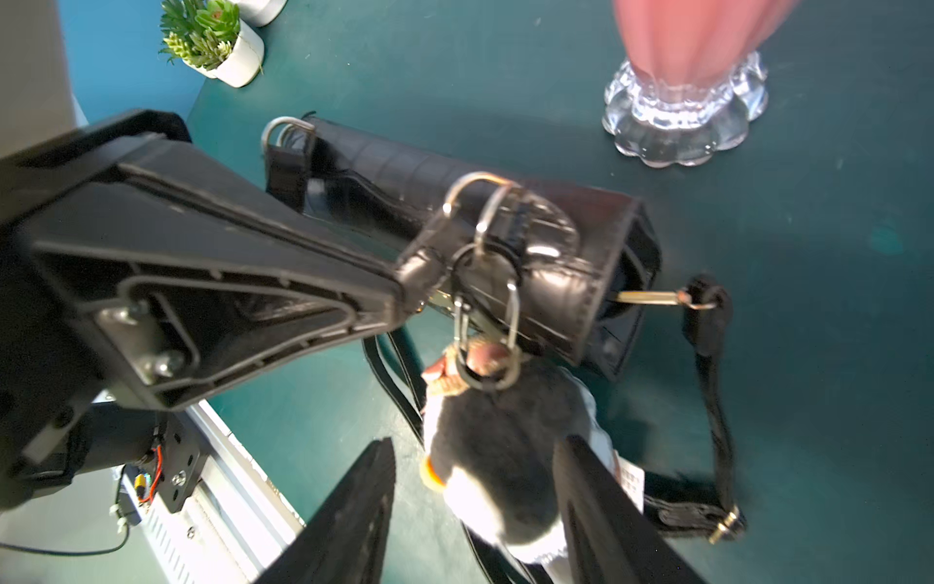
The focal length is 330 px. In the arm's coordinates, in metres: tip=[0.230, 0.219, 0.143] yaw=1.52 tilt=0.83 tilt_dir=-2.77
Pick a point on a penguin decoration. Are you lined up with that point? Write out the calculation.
Penguin decoration: pixel (501, 440)
Spot straight below the gripper: (506, 458)
Gap right in the picture ≈ -0.001 m
Gap up in the picture ≈ 0.005 m
Picture right, in the arm's axes = (cos(yaw), sin(yaw)) = (cos(1.52), sin(1.52)) = (0.051, 0.999)
Picture up, in the arm's axes = (-sin(yaw), cos(yaw)) = (-0.999, 0.051)
Move = gap right × picture right + gap up × picture up = -0.001 × (0.051, 0.999) + 0.005 × (-0.999, 0.051) = (-0.005, -0.001) m
Goal = tip + move = (0.230, 0.219) + (-0.005, -0.001) = (0.225, 0.218) m
Distance to move = √((-0.005)² + (-0.001)²) = 0.005 m
Lined up (within 0.02 m)? 0.005 < 0.02, so yes
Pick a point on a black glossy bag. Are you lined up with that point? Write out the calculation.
Black glossy bag: pixel (404, 166)
Spot straight below the gripper: (506, 458)
Gap right in the picture ≈ -0.041 m
Gap up in the picture ≈ 0.113 m
Picture right, in the arm's axes = (cos(yaw), sin(yaw)) = (cos(1.52), sin(1.52)) = (0.051, 0.999)
Picture up, in the arm's axes = (-sin(yaw), cos(yaw)) = (-0.999, 0.051)
Move = gap right × picture right + gap up × picture up = -0.041 × (0.051, 0.999) + 0.113 × (-0.999, 0.051) = (-0.115, -0.035) m
Goal = tip + move = (0.230, 0.219) + (-0.115, -0.035) = (0.115, 0.184) m
Distance to move = √((-0.115)² + (-0.035)²) = 0.120 m
Lined up (within 0.02 m)? 0.120 ≥ 0.02, so no
